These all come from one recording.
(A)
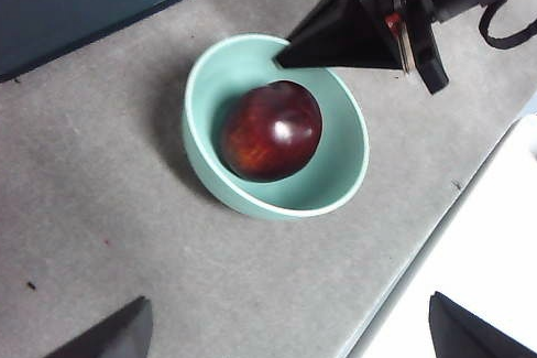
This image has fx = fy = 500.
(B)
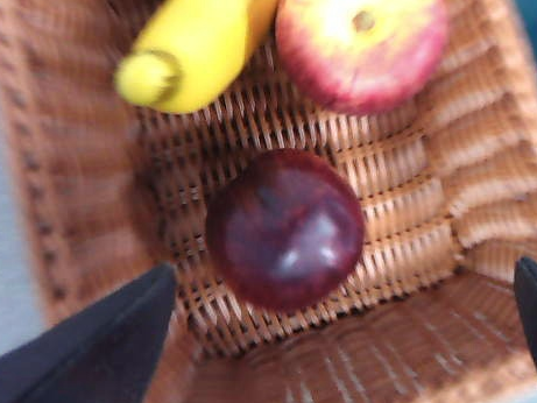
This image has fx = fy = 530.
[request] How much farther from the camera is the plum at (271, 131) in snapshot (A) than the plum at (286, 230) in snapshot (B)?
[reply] 11.2 cm
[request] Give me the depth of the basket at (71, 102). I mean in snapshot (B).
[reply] 20.0 cm
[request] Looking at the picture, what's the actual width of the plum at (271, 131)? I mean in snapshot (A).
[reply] 5.7 cm
